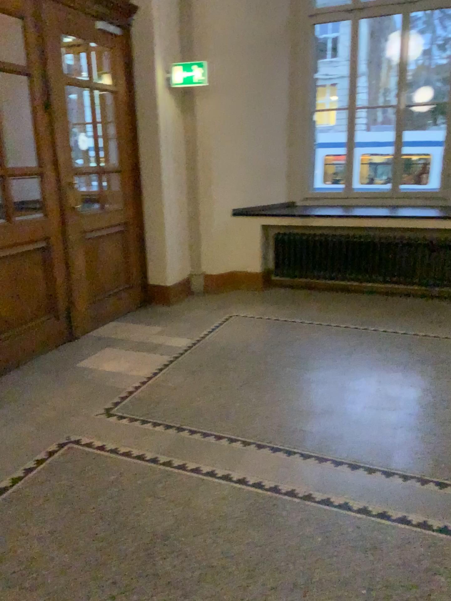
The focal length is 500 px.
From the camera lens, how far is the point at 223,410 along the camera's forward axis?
3012mm

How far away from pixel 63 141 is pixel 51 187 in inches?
15.7

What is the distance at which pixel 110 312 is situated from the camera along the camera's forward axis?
4777 mm

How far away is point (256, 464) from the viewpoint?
2469mm

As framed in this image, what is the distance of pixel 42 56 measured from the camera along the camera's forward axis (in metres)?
3.68

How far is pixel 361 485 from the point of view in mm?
2291

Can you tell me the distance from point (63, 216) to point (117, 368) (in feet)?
4.48

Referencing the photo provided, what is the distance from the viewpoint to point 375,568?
1836 mm

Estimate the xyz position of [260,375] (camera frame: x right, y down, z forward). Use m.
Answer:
(0.25, 0.57, 3.48)

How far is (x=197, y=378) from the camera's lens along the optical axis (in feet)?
11.4

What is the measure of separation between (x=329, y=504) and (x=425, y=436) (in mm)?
832

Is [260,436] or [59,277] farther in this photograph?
[59,277]

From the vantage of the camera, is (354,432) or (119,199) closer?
(354,432)

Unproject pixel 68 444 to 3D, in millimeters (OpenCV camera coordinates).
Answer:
(-839, 804, 2664)

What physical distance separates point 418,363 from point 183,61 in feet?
11.9

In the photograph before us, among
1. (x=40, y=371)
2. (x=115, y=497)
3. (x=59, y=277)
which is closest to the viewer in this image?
(x=115, y=497)

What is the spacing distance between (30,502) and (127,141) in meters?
3.52

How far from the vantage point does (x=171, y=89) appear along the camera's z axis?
496cm

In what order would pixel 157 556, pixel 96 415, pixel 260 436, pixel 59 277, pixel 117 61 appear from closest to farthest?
pixel 157 556
pixel 260 436
pixel 96 415
pixel 59 277
pixel 117 61

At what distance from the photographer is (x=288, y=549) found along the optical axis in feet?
6.34

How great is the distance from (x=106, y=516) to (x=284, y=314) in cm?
295

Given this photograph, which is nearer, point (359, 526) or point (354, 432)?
point (359, 526)

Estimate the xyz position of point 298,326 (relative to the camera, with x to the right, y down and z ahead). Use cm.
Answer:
(66, 29, 446)
